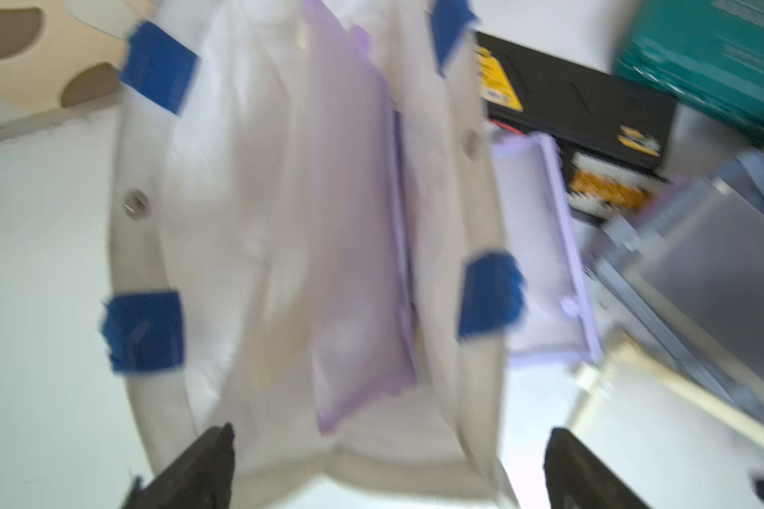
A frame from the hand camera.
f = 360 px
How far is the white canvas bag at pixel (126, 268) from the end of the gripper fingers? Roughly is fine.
16 centimetres
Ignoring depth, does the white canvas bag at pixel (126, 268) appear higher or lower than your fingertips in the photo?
higher
